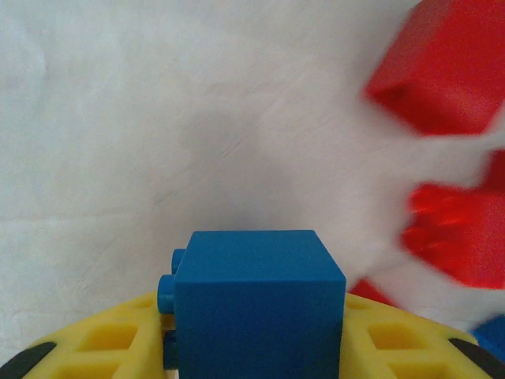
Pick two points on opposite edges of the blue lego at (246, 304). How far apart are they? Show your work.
Actual size ≈ 4.3 cm
Opposite edges: (158, 304), (343, 304)
Size in pixels = 343 - 158 = 185 px
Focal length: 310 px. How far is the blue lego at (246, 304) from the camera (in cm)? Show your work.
Distance from the camera = focal length * actual size / size in pixels = 310 * 4.3 / 185 = 7.2 cm
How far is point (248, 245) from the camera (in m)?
0.086
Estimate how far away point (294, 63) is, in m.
0.114
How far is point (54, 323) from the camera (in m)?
0.122
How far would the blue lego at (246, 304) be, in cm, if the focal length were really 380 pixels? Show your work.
Distance from the camera = focal length * actual size / size in pixels = 380 * 4.3 / 185 = 8.8 cm
